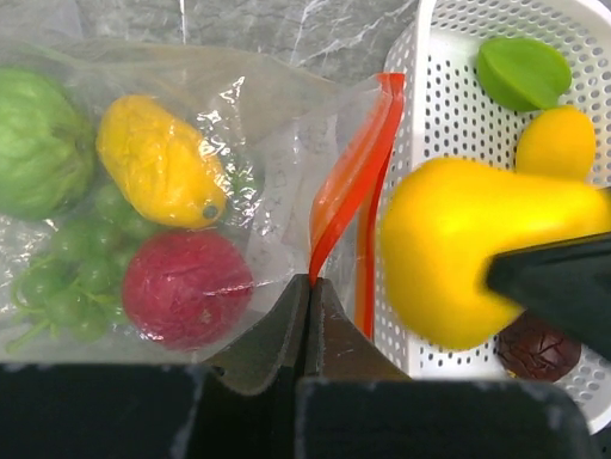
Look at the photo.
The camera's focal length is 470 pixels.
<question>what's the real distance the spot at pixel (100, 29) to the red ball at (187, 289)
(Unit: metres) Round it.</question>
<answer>0.18 m.</answer>
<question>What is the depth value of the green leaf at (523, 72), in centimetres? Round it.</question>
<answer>39 cm.</answer>
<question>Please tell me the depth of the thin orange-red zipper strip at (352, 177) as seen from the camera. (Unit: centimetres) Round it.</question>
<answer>14 cm.</answer>
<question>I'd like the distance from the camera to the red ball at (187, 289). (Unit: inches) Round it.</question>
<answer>10 in.</answer>
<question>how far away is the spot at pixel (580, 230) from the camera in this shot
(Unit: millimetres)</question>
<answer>163 mm.</answer>
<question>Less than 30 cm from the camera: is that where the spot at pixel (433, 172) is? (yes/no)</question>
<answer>Yes.</answer>
